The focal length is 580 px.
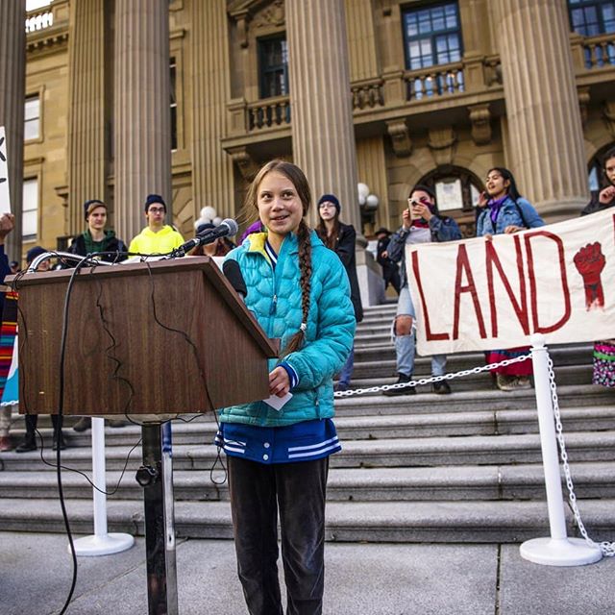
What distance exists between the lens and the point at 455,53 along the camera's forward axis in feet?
55.8

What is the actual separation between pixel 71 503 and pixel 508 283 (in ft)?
15.1

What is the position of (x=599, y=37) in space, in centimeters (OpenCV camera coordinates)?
(754, -697, 1495)

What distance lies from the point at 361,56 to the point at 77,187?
9.91 meters

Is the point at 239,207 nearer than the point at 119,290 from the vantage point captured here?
No

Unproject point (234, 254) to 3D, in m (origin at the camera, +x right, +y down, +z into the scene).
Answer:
(-0.30, -0.22, 2.39)

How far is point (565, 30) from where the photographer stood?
36.0ft

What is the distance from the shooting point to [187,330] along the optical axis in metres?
1.60

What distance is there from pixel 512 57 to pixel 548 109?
4.34 ft

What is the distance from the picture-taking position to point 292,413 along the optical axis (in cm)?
214

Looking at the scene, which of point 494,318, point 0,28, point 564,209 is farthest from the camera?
point 0,28

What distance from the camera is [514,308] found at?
568 centimetres

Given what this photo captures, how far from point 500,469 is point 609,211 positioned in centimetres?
276

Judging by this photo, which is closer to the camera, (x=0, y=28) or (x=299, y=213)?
(x=299, y=213)

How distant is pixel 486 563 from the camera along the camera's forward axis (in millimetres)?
3432

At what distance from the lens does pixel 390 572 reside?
3381 mm

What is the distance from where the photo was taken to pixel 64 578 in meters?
3.68

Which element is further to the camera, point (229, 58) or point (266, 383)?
point (229, 58)

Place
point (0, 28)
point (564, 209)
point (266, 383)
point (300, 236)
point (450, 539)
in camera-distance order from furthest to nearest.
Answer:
1. point (0, 28)
2. point (564, 209)
3. point (450, 539)
4. point (300, 236)
5. point (266, 383)

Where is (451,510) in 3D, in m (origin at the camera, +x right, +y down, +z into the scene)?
(0.99, 1.41, 4.00)

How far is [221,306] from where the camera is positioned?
173 centimetres

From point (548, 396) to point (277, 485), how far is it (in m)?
2.20

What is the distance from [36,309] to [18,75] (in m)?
13.3
